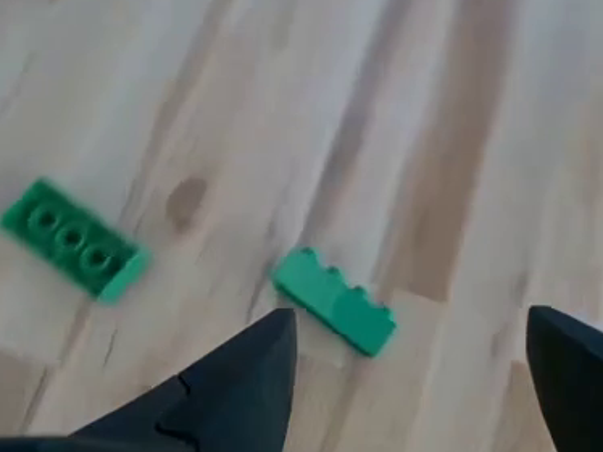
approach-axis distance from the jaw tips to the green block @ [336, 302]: 14 cm
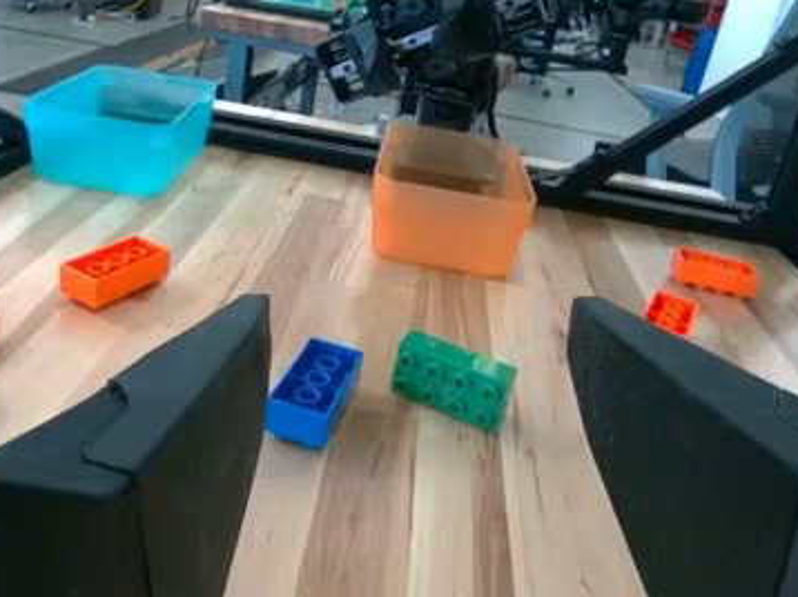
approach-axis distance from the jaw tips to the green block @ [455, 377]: 24 cm
